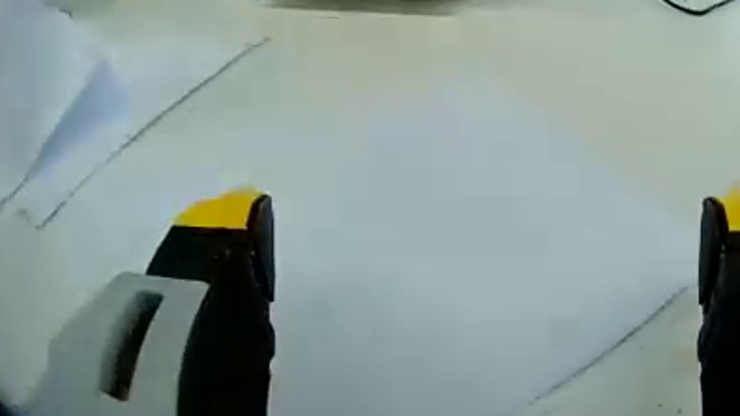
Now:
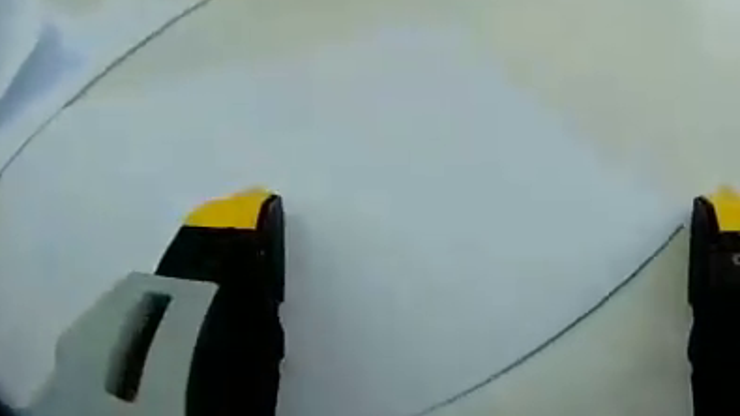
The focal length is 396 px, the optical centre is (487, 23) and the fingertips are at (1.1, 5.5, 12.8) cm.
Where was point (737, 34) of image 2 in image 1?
out of view
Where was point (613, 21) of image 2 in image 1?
[650, 67]
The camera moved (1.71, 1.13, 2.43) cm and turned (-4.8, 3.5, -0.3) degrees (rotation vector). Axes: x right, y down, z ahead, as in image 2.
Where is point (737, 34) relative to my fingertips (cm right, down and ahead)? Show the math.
Match in image 1: out of view, so can't triangulate
Depth by eye ≈ 23.2 cm
Right of the camera ≈ 17.1 cm
Down from the camera ≈ 0.8 cm
Offset = (right, down, depth) − fingertips = (17.1, 0.8, 23.2) − (1.1, 5.5, 12.8) = (16.0, -4.7, 10.4) cm
Between the fingers? no
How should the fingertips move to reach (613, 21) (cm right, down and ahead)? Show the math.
Match in image 1: (650, 67)
Lens distortion: too large to triangulate
Depth by eye ≈ 25.2 cm
Right of the camera ≈ 8.4 cm
Down from the camera ≈ -0.1 cm
Offset = (right, down, depth) − fingertips = (8.4, -0.1, 25.2) − (1.1, 5.5, 12.8) = (7.3, -5.6, 12.4) cm
Between the fingers? no
